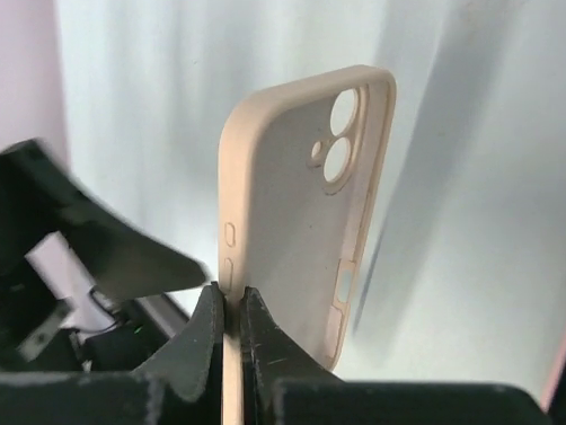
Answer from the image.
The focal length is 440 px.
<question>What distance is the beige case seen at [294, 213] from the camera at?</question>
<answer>0.150m</answer>
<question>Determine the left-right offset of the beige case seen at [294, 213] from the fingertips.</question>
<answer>Right 0.020m</answer>
